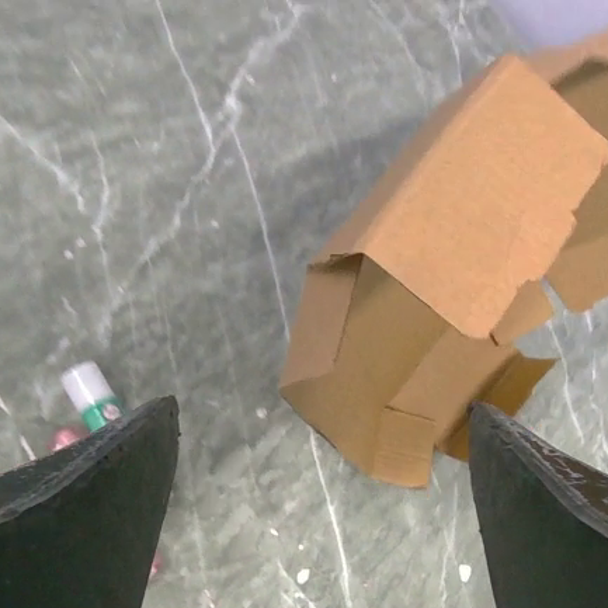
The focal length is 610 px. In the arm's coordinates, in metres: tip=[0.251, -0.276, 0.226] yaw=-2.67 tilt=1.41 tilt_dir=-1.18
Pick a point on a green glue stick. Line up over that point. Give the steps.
Green glue stick: at (86, 385)
Spot straight below the gripper: (169, 547)
Error right in the picture: about -0.057 m
Error up in the picture: about 0.072 m
Picture right, in the arm's axes = (cos(yaw), sin(yaw)) = (cos(-2.67), sin(-2.67)) = (-0.891, -0.454)
Picture up, in the arm's axes = (-sin(yaw), cos(yaw)) = (0.454, -0.891)
Move = error right * picture right + error up * picture up = -0.057 * (-0.891, -0.454) + 0.072 * (0.454, -0.891) = (0.083, -0.038) m
Goal = tip + move = (0.251, -0.276) + (0.083, -0.038) = (0.334, -0.314) m
Distance to move = sqrt(0.083^2 + (-0.038)^2) = 0.091 m
Lined up already (within 0.02 m)? 0.091 >= 0.02, so no
